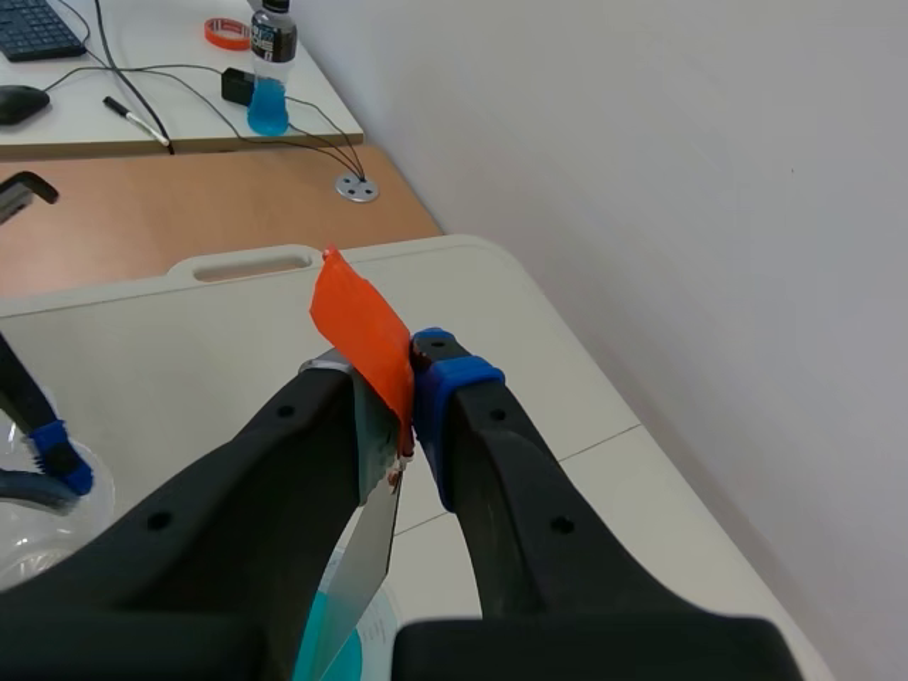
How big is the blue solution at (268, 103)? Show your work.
Physical size ≈ 9.0 cm
Opposite edges: (268, 78), (268, 135)
Size in the image = 135 - 78 = 57 px
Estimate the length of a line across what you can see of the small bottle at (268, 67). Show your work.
Physical size ≈ 5.7 cm
Opposite edges: (254, 67), (289, 68)
Size in the image = √((289 - 254)² + (68 - 67)²) = 35 px
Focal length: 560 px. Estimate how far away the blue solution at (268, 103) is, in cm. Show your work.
Depth = focal length × physical size / size in the image = 560 × 9.0 / 57 = 88.4 cm
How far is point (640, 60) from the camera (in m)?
0.584
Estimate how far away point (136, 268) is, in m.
0.709
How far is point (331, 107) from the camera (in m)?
1.058
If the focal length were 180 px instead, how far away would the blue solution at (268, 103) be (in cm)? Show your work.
Depth = focal length × physical size / size in the image = 180 × 9.0 / 57 = 28.4 cm
